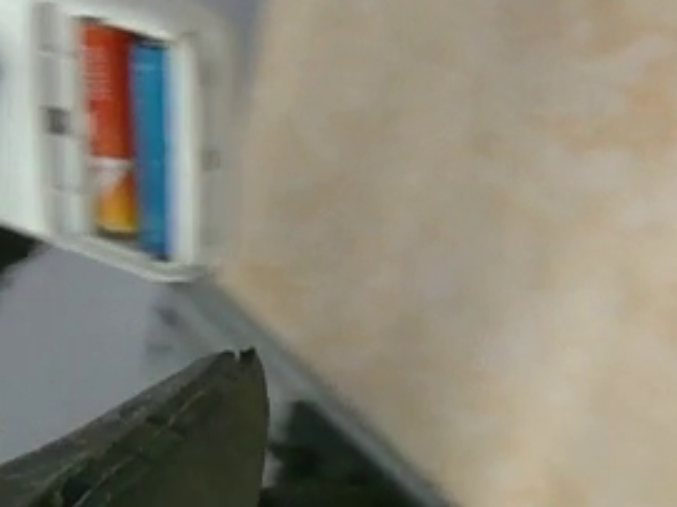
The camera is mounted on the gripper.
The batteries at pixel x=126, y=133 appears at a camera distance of 21.0 cm.
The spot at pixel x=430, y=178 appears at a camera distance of 55.5 cm.
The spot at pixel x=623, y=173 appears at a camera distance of 43.6 cm.
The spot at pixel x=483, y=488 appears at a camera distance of 51.2 cm.
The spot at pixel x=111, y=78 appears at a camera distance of 20.6 cm.
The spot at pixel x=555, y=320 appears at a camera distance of 47.1 cm.
